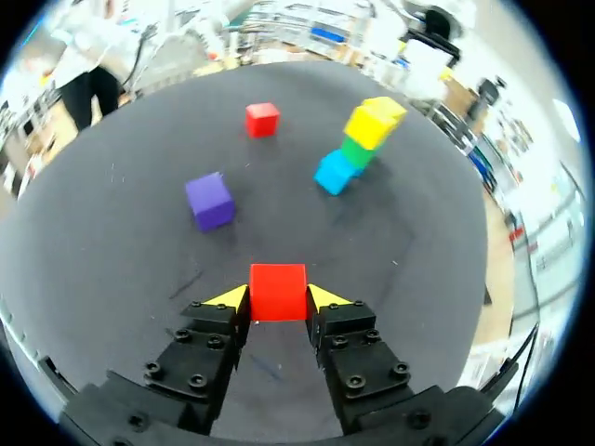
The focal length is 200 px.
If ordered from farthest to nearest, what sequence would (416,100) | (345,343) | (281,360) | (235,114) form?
(416,100) → (235,114) → (281,360) → (345,343)

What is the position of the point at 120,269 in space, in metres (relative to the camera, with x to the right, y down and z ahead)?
(-0.138, 0.045, 0.117)

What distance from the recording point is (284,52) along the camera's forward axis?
8.147 feet

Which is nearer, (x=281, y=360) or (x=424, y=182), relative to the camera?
(x=281, y=360)

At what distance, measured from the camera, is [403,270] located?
0.17 meters

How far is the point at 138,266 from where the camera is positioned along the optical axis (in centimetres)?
12.4

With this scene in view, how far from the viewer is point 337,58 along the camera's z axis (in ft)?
11.04

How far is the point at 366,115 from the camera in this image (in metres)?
0.14

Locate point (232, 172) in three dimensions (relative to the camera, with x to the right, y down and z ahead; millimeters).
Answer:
(-51, -44, 186)

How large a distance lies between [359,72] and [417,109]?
3.76 meters

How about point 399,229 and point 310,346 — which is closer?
point 310,346

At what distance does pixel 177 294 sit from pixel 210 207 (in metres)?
0.07

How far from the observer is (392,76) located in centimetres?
206.0

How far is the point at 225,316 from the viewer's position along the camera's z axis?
0.07 metres

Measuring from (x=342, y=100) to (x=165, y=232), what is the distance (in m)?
0.38

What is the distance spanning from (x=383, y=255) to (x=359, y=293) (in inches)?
1.85

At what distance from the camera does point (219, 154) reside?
0.20m

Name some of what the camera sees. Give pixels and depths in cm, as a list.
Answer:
- held red cube (277, 278): 11.0 cm
- loose red cube (262, 119): 20.0 cm
